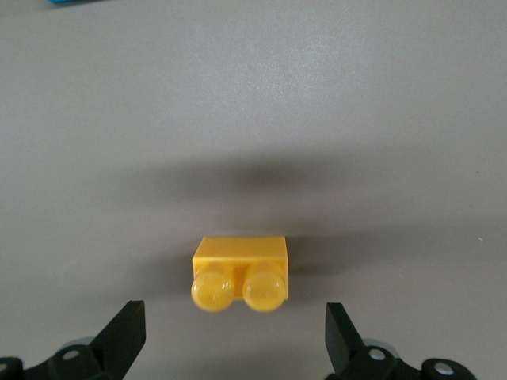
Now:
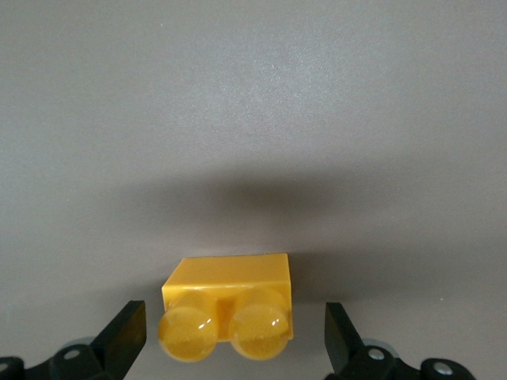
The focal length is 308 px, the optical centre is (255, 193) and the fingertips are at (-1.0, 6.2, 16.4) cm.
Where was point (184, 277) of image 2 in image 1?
[207, 251]
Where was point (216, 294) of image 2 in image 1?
[232, 263]
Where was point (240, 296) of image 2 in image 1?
[250, 265]
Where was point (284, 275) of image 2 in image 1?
[283, 253]
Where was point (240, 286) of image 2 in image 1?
[250, 259]
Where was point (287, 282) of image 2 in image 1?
[285, 258]
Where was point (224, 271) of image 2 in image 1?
[237, 248]
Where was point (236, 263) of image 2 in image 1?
[245, 242]
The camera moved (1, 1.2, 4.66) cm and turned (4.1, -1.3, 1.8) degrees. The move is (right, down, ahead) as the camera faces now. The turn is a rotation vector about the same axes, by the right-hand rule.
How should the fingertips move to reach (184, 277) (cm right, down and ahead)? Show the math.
In image 1: (207, 251)
Lens distortion: small
Corrected for the turn = (207, 251) rotated by (-4.1, 1.3, -1.8) degrees = (216, 275)
Shift in x = 216 - 184 = 32 px
Pixels from centre = 216 - 255 = -39 px
Depth = (focal length · move right - pixels from centre · move ahead) / shift = (308 · 1 - (-39) · 4.66) / 32 = (308 - (-181.74)) / 32 = 489.74 / 32 = 15.3 cm
Right of the camera = (x - centre x) · depth / focal length = (184 - 255) · 15.3 / 308 = -3.5 cm
Down from the camera = (y - centre y) · depth / focal length = (277 - 193) · 15.3 / 308 = 4.2 cm
Offset = (right, down, depth) - fingertips = (-3.5, 4.2, 15.3) - (-1.0, 6.2, 16.4) = (-2.5, -2.0, -1.1) cm
If I closed now, would that point be between the fingertips? no
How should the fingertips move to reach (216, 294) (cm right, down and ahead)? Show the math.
In image 1: (232, 263)
Lens distortion: small
Corrected for the turn = (232, 263) rotated by (-4.1, 1.3, -1.8) degrees = (241, 287)
Shift in x = 241 - 216 = 25 px
Pixels from centre = 241 - 255 = -14 px
Depth = (focal length · move right - pixels from centre · move ahead) / shift = (308 · 1 - (-14) · 4.66) / 25 = (308 - (-65.24)) / 25 = 373.24 / 25 = 14.9 cm
Right of the camera = (x - centre x) · depth / focal length = (216 - 255) · 14.9 / 308 = -1.9 cm
Down from the camera = (y - centre y) · depth / focal length = (294 - 193) · 14.9 / 308 = 4.9 cm
Offset = (right, down, depth) - fingertips = (-1.9, 4.9, 14.9) - (-1.0, 6.2, 16.4) = (-0.9, -1.3, -1.5) cm
If I closed now, would that point be between the fingertips? maybe
